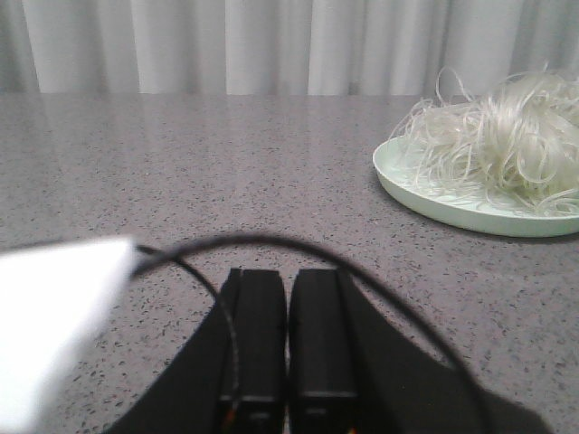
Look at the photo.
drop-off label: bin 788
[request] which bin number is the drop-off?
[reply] bin 788
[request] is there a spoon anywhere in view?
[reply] No, there's no spoon in view.
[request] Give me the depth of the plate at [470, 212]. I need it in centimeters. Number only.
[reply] 28.8
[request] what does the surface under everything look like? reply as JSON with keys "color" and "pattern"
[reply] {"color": "grey", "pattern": "speckled"}
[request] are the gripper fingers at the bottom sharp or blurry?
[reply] blurry, out of focus
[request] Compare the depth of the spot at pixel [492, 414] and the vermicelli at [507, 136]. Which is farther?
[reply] vermicelli at [507, 136]
